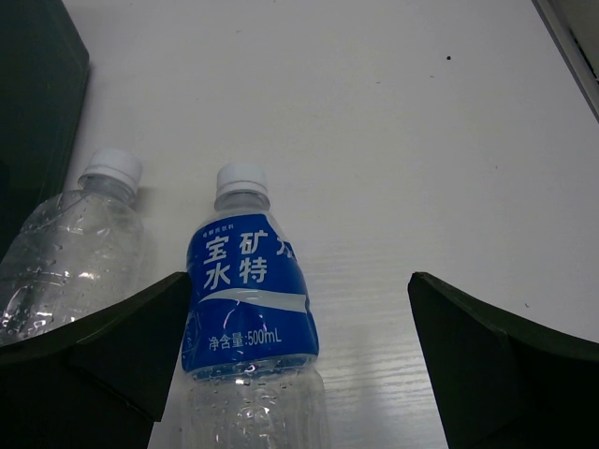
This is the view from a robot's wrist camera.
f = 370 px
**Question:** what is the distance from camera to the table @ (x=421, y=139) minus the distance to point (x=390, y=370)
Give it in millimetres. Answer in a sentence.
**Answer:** Taking point (x=390, y=370) as the reference, the table @ (x=421, y=139) is farther away by 72 millimeters.

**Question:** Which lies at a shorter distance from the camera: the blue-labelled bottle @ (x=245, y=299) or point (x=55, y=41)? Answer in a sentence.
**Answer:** Looking at the blue-labelled bottle @ (x=245, y=299) and point (x=55, y=41), the camera sits closer to the blue-labelled bottle @ (x=245, y=299).

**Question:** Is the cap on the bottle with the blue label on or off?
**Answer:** On

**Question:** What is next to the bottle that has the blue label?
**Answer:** Another clear plastic bottle with a white cap is next to it, on the left.

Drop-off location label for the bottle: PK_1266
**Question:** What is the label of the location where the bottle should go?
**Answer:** PK_1266

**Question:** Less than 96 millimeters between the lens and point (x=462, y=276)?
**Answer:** no

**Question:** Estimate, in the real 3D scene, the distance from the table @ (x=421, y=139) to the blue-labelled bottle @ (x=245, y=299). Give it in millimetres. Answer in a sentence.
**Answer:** distance from the table @ (x=421, y=139) to the blue-labelled bottle @ (x=245, y=299) is roughly 190 millimeters

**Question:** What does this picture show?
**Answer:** Two clear plastic bottles with white caps, one with a blue label, are on a pale surface between the dark fingers of a gripper.

